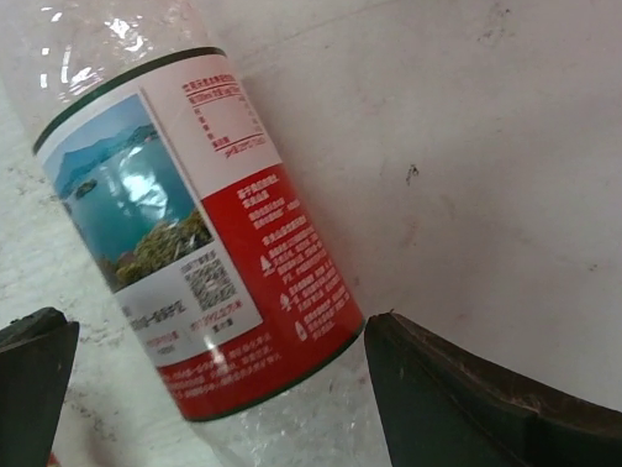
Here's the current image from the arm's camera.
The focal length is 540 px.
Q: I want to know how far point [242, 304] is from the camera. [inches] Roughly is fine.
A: Point [242, 304] sits about 5 inches away.
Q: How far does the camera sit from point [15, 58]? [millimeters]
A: It's roughly 189 millimeters from the lens.
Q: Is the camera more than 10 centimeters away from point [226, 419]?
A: Yep
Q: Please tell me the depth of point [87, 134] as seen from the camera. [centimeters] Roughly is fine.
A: Depth: 14 centimeters.
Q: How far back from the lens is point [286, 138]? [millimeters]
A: Roughly 193 millimeters from the viewpoint.
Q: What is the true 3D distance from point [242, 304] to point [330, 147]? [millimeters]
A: approx 78 millimeters
